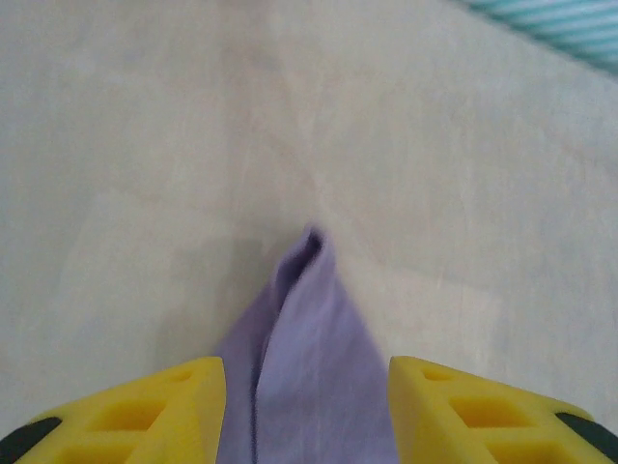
[request] How far from the camera would you say the cloth seen at 305,372 is?
Options: 6.8cm | 13.5cm
[reply] 13.5cm
